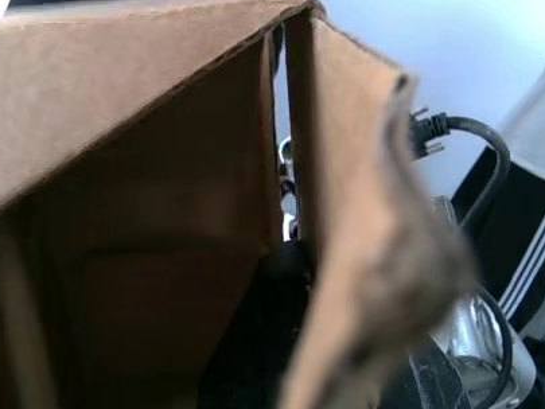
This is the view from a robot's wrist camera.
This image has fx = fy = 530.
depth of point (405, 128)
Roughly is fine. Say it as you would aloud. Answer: six centimetres
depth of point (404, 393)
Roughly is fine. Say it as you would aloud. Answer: seven centimetres
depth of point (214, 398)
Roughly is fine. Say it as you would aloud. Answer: six centimetres
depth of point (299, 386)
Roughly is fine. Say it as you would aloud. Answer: six centimetres
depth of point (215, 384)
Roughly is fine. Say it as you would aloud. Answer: six centimetres
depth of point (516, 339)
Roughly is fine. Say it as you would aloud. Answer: thirty-one centimetres
